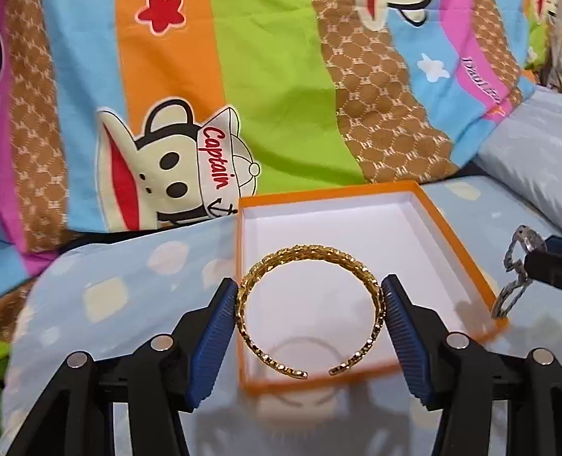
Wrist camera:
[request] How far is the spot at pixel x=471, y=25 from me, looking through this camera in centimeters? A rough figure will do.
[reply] In this image, the depth of the spot at pixel x=471, y=25 is roughly 45 cm.
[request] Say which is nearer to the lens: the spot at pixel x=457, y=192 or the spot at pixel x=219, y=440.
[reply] When the spot at pixel x=457, y=192 and the spot at pixel x=219, y=440 are compared by distance to the camera, the closer is the spot at pixel x=219, y=440.
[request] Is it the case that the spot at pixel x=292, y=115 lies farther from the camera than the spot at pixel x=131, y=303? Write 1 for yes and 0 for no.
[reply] 1
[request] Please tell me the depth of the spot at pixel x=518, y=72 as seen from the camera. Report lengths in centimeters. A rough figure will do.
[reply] In camera coordinates, the spot at pixel x=518, y=72 has a depth of 47 cm.
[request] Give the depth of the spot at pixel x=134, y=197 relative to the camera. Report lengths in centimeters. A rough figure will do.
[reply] The distance between the lens and the spot at pixel x=134, y=197 is 36 cm.
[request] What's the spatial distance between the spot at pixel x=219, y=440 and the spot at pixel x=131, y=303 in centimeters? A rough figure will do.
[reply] Taking depth into account, the spot at pixel x=219, y=440 and the spot at pixel x=131, y=303 are 15 cm apart.
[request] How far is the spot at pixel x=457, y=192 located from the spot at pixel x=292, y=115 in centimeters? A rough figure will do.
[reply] The straight-line distance between the spot at pixel x=457, y=192 and the spot at pixel x=292, y=115 is 25 cm.
